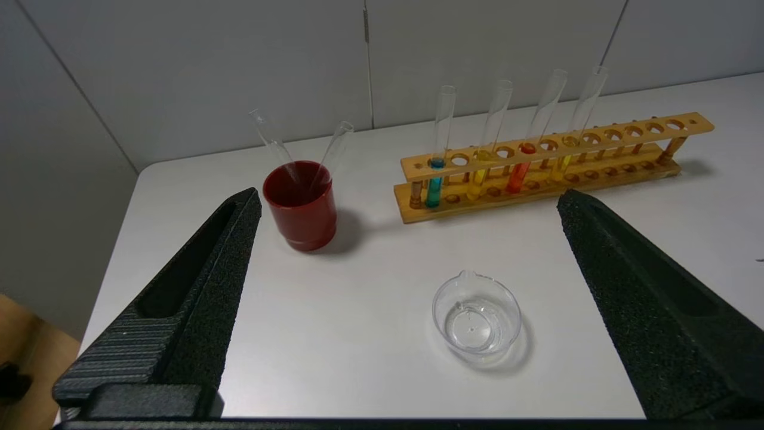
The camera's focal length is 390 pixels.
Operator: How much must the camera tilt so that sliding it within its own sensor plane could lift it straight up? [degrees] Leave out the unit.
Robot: 50
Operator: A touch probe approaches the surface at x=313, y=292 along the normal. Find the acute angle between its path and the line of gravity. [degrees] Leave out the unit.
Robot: 0
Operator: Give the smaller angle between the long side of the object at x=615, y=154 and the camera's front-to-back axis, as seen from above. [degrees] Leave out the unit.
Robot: 82
